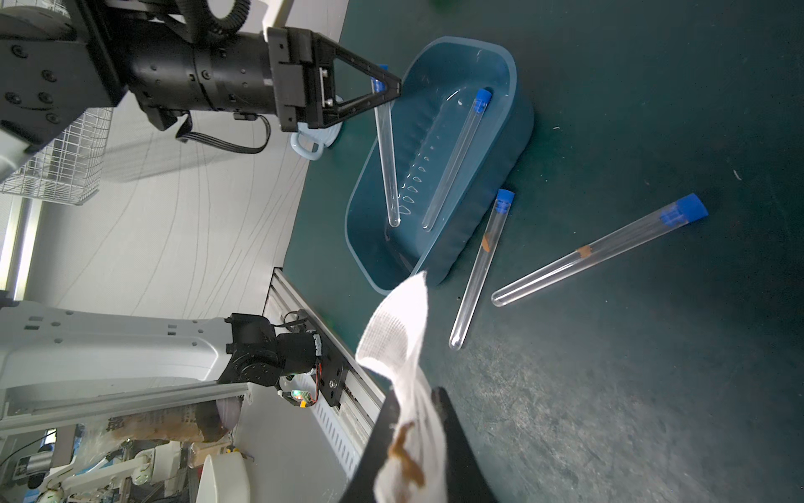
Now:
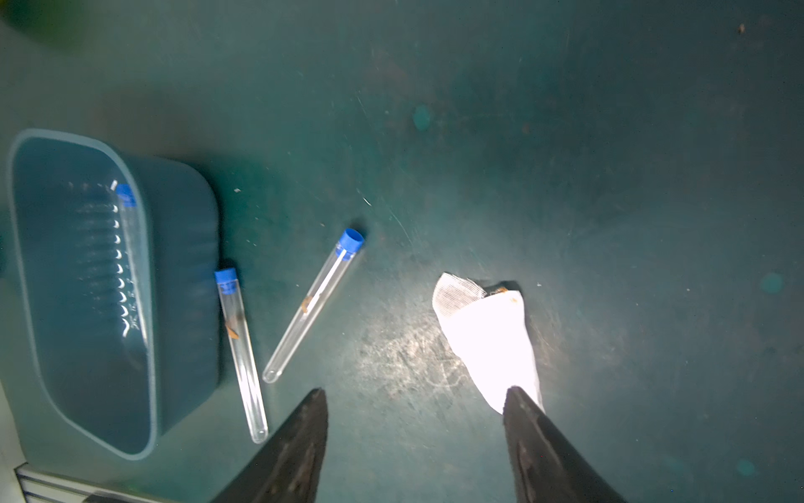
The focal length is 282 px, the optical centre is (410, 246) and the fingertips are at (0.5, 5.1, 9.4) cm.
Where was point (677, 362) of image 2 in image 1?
out of view
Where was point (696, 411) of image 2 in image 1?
out of view
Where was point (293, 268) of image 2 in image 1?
[580, 215]
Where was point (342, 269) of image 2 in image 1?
[657, 233]
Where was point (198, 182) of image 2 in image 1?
[533, 108]
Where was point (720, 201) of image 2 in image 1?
out of view
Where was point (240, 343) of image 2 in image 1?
[485, 258]
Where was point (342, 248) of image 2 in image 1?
[679, 212]
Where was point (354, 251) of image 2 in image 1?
[689, 221]
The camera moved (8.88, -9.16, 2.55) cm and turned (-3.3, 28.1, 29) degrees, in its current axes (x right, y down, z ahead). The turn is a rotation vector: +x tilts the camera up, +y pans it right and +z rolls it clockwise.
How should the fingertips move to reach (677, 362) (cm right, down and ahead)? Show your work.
Match in image 1: out of view, so can't triangulate
Depth by eye: about 16.3 cm
Right of the camera: about 15.5 cm
Down from the camera: about 6.3 cm
From the fingertips = (right, down, depth) - fingertips = (15.5, 6.3, 16.3) - (0.5, 5.1, 9.4) = (15.0, 1.2, 6.9) cm
Would the fingertips close on that exact spot? no
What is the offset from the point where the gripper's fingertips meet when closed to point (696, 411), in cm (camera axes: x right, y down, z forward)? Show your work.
Match in image 1: out of view, so can't triangulate
Depth by eye: about 16.3 cm
Right of the camera: about 16.6 cm
Down from the camera: about 9.0 cm
From the fingertips = (right, down, depth) - fingertips = (16.6, 9.0, 16.3) - (0.5, 5.1, 9.4) = (16.1, 3.9, 6.9) cm
Would the fingertips close on that exact spot? no
